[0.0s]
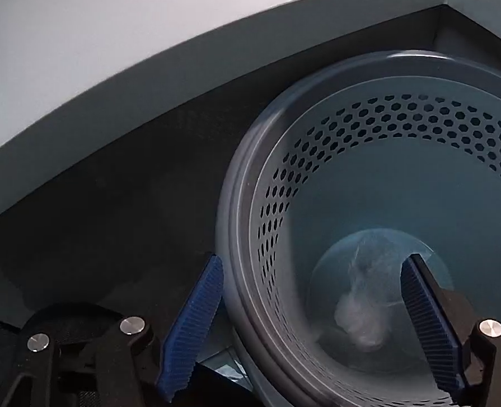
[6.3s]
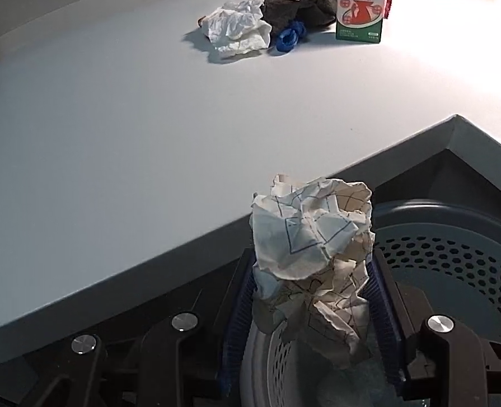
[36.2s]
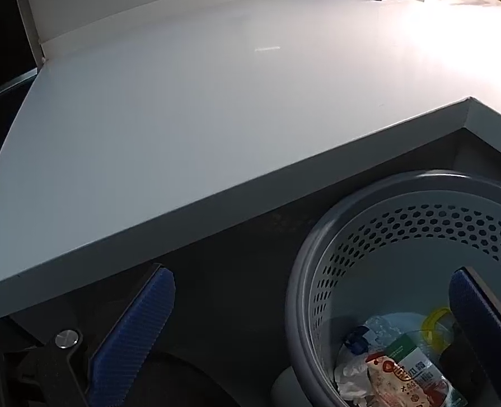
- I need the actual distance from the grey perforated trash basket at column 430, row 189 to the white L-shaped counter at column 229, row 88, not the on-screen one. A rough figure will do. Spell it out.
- Two hundred twenty-six millimetres.
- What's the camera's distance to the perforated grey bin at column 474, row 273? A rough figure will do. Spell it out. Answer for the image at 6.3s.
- Two hundred seventy-five millimetres.
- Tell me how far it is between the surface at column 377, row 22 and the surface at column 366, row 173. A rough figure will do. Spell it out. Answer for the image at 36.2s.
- Three hundred eleven millimetres.
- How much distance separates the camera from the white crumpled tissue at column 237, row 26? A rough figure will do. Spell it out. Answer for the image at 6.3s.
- Three hundred twenty-two millimetres.
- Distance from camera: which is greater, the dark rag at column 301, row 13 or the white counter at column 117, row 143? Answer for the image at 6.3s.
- The dark rag.
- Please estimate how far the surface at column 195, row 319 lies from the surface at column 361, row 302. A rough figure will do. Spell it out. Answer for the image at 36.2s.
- Two hundred eleven millimetres.
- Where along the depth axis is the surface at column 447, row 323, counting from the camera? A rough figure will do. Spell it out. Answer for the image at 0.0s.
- Seventy-two millimetres.
